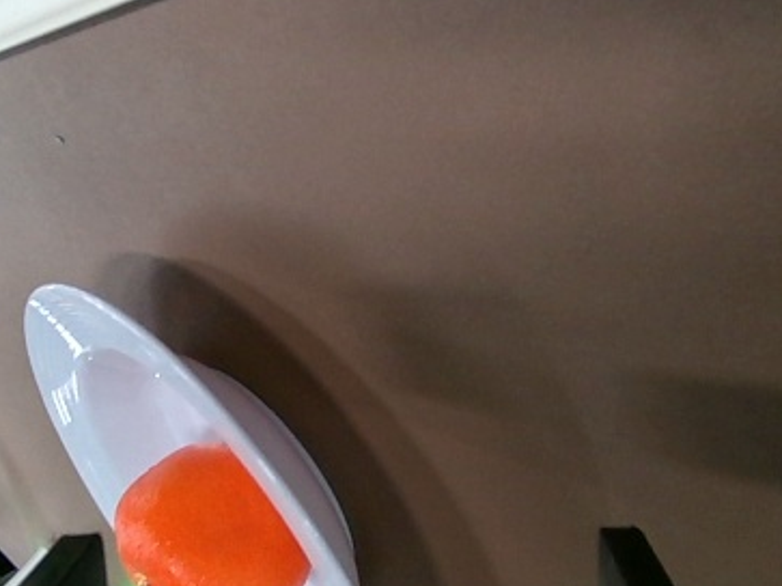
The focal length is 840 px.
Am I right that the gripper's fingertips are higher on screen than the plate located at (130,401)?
no

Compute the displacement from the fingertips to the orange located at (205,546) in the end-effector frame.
5.8cm to the left, 5.9cm down and 11.5cm forward

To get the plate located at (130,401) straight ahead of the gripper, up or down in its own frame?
down

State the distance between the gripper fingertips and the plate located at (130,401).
21.6cm

